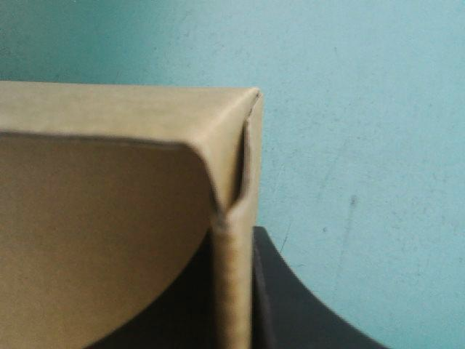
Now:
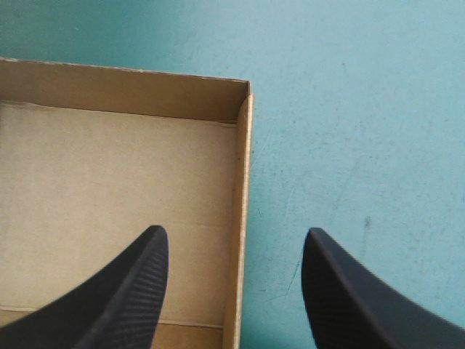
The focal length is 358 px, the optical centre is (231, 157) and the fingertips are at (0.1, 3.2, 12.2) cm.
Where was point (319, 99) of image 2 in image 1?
[311, 80]
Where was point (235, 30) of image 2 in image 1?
[231, 11]
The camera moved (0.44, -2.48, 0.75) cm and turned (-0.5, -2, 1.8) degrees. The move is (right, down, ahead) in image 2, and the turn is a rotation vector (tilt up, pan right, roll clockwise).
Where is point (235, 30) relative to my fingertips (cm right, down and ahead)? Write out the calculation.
Same point in image 1: (231, 11)
Lens distortion: small
Without the rotation = (231, 11) rotated by (0.5, 2, -1.8) degrees = (239, 7)
Parallax in y = 7 - 30 = -23 px
Pixels from centre = 7 - 157 = -150 px
Depth = (focal length * move down - pixels from centre * move ahead) / parallax = (358 * (-2.48) - (-150) * 0.75) / (-23) = (-887.84 - (-112.5)) / (-23) = -775.34 / (-23) = 33.7 cm
Right of the camera = (x - centre x) * depth / focal length = (235 - 231) * 33.7 / 358 = 0.4 cm
Down from the camera = (y - centre y) * depth / focal length = (30 - 157) * 33.7 / 358 = -12.0 cm
From the fingertips = (right, down, depth) - fingertips = (0.4, -12.0, 33.7) - (0.1, 3.2, 12.2) = (0.3, -15.2, 21.5) cm
Would closing now pinch that exact spot? no
